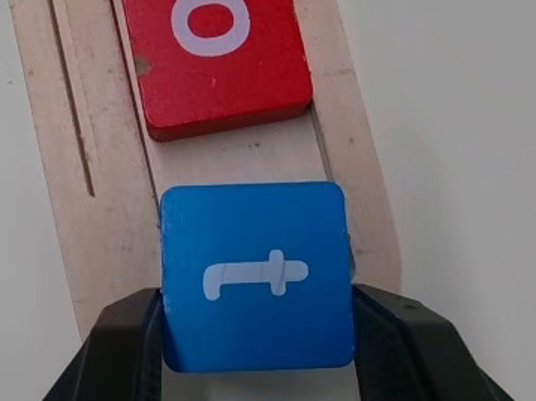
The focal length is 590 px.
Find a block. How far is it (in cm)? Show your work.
Location: (258, 292)
Edge pixels: (164, 280), (351, 274)
Size in pixels = √((351 - 164)² + (280 - 274)²) = 187 px
Actual size ≈ 2.9 cm
Distance from the camera = focal length · actual size / size in pixels = 590 · 2.9 / 187 = 9.1 cm
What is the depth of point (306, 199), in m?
0.093
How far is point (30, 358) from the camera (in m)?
0.111
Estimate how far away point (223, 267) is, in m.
0.092
